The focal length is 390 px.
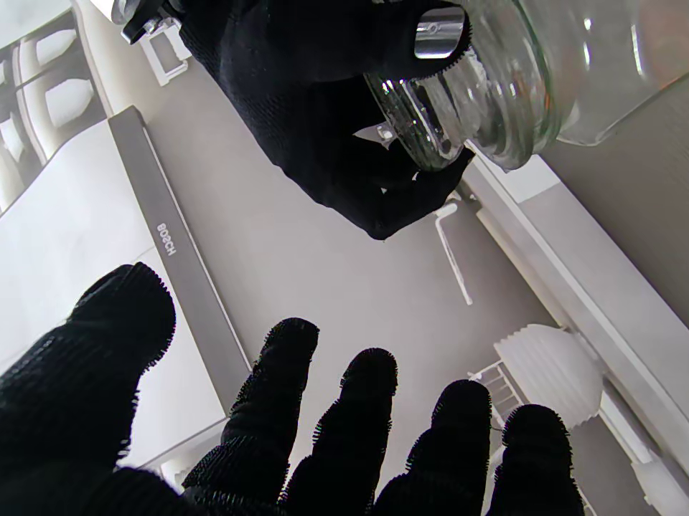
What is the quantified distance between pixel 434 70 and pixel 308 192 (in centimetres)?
9.1

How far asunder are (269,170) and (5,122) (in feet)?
1.67

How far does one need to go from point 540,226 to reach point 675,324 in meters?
0.16

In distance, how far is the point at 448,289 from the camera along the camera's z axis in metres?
0.47

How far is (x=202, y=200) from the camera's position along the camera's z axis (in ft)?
1.79

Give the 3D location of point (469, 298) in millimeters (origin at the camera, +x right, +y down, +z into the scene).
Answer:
(140, 47, 460)

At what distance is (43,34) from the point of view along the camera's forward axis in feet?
2.34

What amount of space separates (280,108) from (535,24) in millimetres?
99

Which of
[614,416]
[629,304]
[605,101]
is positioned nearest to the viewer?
[605,101]

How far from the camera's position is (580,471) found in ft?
1.31

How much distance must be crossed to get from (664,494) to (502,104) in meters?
0.44

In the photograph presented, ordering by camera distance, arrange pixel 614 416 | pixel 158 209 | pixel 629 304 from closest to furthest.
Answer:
pixel 614 416, pixel 629 304, pixel 158 209

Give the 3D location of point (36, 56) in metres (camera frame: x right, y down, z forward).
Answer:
(-0.572, -0.376, 0.689)

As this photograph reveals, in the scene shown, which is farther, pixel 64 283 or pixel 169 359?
pixel 64 283

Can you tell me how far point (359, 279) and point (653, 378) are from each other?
316 millimetres

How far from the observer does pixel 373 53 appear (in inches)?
5.52

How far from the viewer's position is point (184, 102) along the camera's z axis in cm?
60.0

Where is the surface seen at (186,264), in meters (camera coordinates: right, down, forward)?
(-0.212, 0.009, 0.509)

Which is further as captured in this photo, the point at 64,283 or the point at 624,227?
the point at 64,283

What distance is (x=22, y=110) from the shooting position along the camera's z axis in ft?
2.08

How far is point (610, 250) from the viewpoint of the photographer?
46.9 centimetres

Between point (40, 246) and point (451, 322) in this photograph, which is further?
point (40, 246)

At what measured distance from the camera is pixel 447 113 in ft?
0.52
